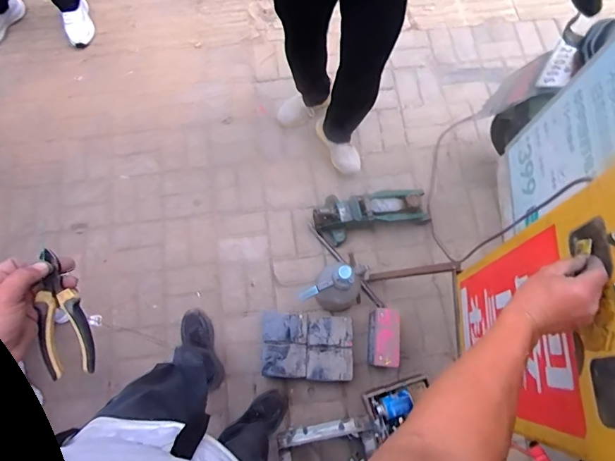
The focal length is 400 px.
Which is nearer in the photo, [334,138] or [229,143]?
[334,138]

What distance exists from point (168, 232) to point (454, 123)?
1.212 m

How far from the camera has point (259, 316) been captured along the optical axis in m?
1.387

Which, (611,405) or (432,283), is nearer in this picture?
(611,405)

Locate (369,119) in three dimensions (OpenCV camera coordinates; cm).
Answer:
(25.1, -44.7, 160.0)

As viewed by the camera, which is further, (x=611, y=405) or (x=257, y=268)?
(x=257, y=268)

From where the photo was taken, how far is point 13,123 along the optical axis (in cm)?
162.6

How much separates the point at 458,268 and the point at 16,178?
5.520ft

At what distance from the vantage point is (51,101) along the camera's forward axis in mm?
1635

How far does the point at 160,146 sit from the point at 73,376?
888 millimetres

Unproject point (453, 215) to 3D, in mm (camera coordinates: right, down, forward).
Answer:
(566, -59, 1537)

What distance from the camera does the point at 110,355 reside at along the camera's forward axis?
1349 millimetres

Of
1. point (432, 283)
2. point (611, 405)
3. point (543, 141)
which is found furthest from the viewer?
point (432, 283)

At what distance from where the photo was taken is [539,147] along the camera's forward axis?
98.0 cm

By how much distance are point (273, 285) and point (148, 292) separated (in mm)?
441

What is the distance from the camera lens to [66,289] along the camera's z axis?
0.479 metres

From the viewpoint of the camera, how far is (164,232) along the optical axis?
1480mm

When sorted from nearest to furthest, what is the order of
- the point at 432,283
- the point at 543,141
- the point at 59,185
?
the point at 543,141 → the point at 432,283 → the point at 59,185

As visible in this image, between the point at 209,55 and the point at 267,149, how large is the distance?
1.576 ft

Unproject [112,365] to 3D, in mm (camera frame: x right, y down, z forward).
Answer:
(-658, 456, 1341)

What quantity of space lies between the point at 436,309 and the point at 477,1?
140.4cm

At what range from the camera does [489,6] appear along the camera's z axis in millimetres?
1772

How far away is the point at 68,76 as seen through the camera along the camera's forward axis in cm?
166.7
